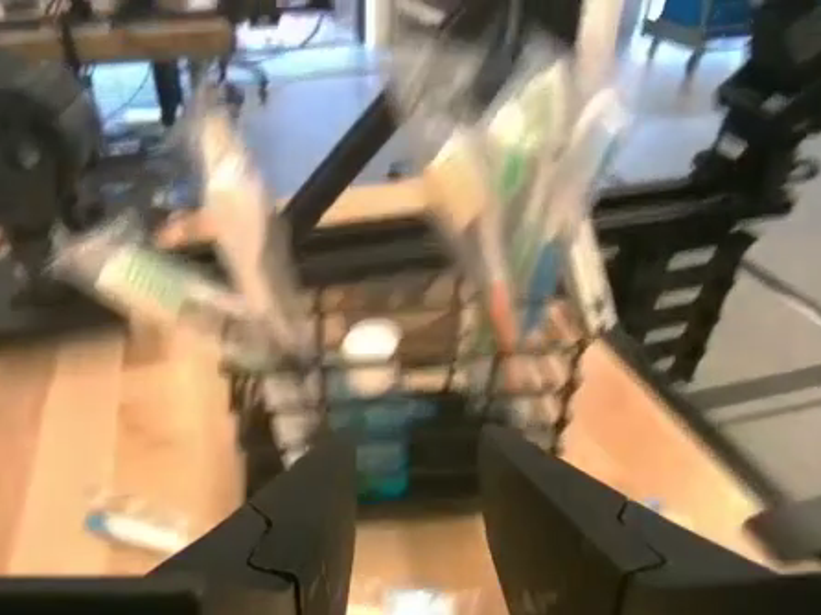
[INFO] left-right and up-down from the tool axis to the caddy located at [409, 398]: 1 centimetre right, then 6 centimetres down
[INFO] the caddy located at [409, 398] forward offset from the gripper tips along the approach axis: 14 centimetres
